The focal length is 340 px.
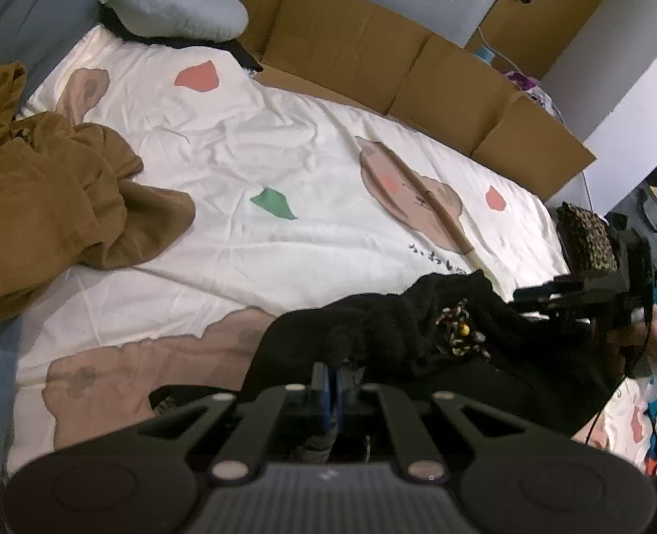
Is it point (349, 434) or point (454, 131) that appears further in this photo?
point (454, 131)

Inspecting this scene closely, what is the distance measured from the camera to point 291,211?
14.72 inches

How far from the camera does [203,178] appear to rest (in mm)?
353

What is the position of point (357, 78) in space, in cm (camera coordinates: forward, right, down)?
(61.7, 5.9, -39.8)

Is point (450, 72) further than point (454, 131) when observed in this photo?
No

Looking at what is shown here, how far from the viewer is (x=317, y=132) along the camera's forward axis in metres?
0.485

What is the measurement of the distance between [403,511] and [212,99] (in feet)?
1.616

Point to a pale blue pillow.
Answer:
(174, 10)

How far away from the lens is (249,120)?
0.439m

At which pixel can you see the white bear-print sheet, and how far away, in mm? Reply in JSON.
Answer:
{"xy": [241, 164], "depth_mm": 391}

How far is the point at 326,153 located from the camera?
0.467 metres

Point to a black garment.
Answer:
[422, 336]

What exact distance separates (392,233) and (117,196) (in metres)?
0.328

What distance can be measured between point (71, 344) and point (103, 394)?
0.050m

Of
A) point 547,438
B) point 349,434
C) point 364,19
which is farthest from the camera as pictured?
point 364,19

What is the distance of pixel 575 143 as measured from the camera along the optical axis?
533 mm

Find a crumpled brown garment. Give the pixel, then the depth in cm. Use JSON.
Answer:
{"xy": [62, 191], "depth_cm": 20.4}

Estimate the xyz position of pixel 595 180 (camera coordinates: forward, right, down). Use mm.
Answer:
(624, 675, -236)

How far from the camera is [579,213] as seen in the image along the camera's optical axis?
618 millimetres

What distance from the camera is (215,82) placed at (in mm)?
414

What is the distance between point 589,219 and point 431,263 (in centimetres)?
55.7
